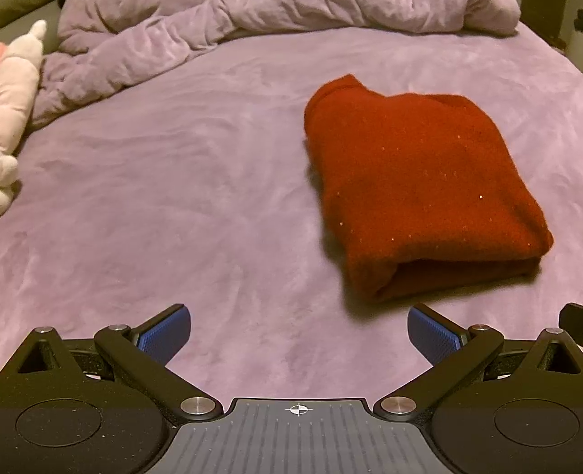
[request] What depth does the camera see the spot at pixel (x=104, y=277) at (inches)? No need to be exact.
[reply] 14 in
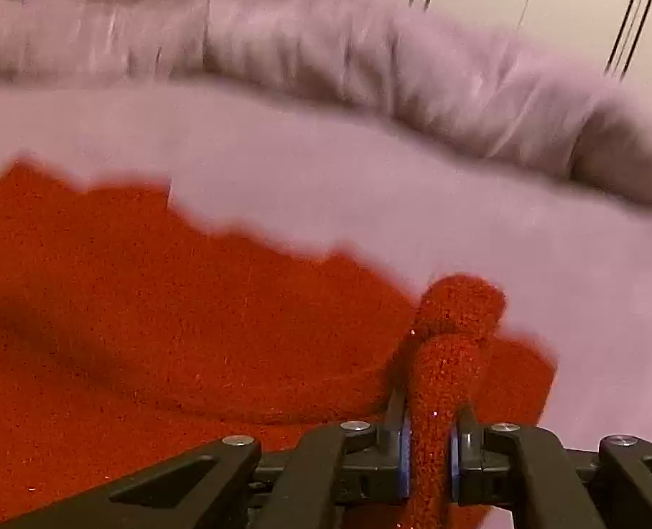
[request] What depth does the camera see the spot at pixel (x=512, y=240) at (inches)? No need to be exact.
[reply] 21 in
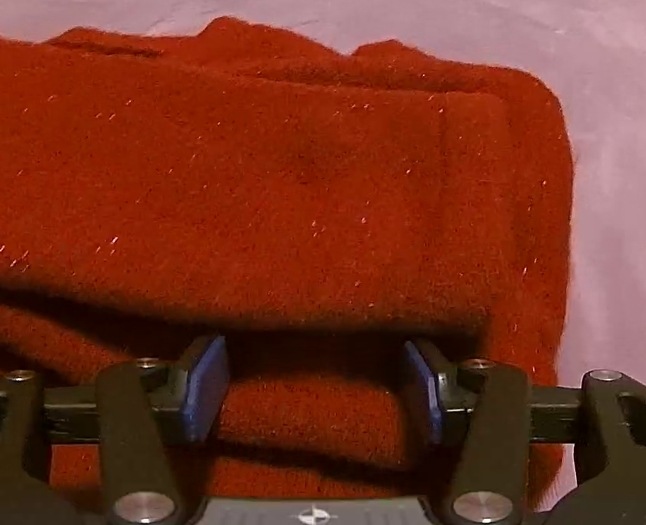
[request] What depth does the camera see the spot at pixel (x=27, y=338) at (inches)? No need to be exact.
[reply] 5 in
